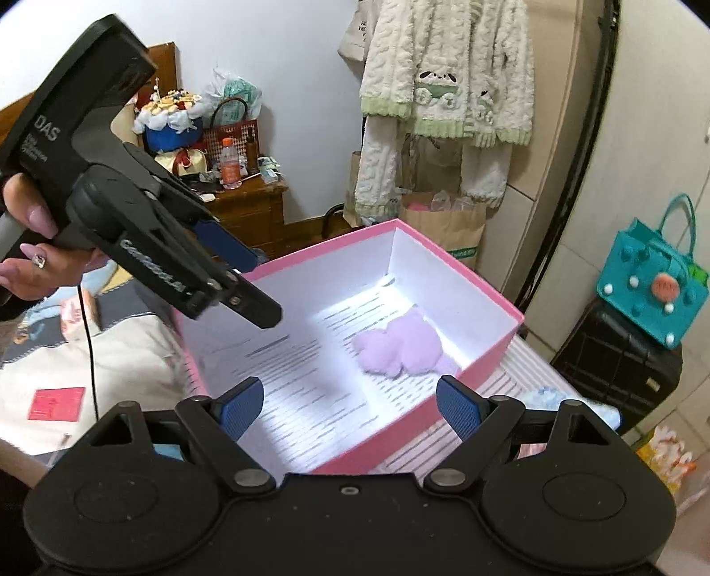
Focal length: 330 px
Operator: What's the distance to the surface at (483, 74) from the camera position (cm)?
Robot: ~76.5 centimetres
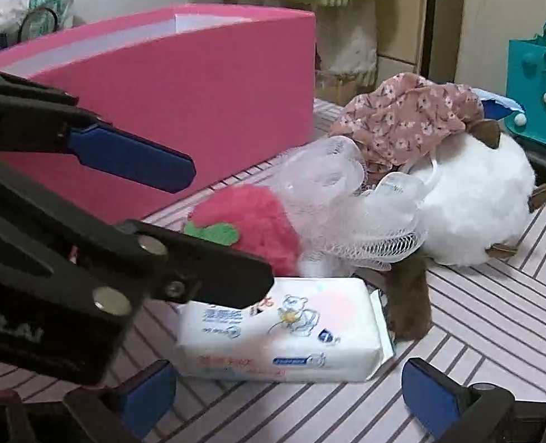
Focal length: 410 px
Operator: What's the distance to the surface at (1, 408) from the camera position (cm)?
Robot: ~7.1 centimetres
